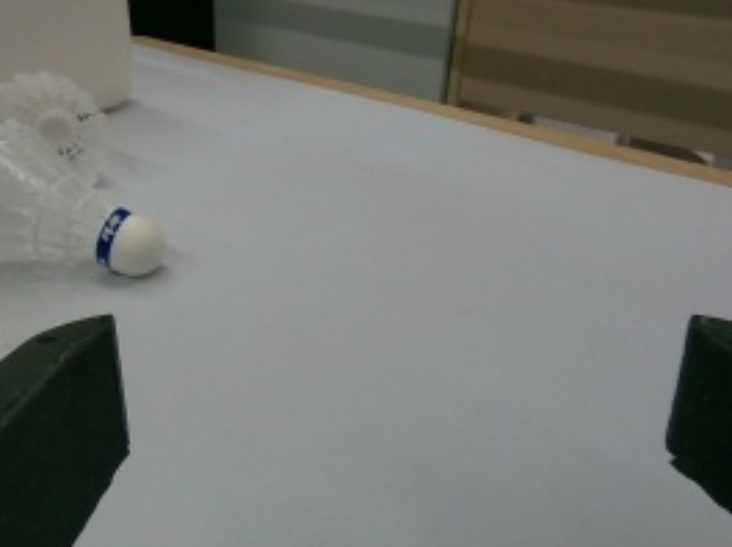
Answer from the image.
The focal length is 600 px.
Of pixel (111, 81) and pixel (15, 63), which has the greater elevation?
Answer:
pixel (15, 63)
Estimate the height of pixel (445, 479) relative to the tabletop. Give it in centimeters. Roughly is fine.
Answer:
0 centimeters
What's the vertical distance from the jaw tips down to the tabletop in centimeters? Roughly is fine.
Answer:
7 centimeters
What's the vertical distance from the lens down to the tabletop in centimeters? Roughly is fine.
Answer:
14 centimeters
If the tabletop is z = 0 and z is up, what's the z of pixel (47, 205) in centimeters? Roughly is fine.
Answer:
3 centimeters
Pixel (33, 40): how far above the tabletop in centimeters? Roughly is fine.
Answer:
6 centimeters
